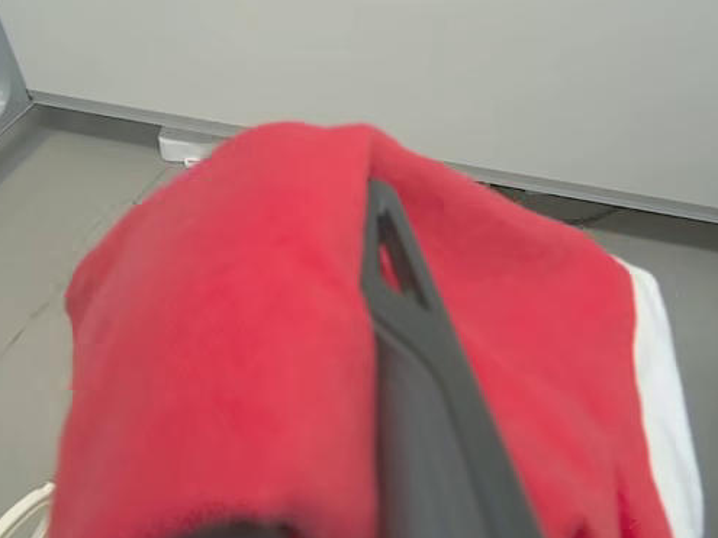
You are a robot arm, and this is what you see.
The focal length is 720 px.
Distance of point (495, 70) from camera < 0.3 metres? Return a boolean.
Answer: false
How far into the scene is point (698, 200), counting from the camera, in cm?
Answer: The camera is 72.5 centimetres from point (698, 200).
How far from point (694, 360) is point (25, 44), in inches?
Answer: The distance is about 32.7 inches.
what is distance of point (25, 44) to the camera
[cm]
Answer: Depth: 83.8 centimetres.
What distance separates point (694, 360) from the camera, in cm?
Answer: 70.5 centimetres.
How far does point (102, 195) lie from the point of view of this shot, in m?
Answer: Estimated at 0.872 metres.
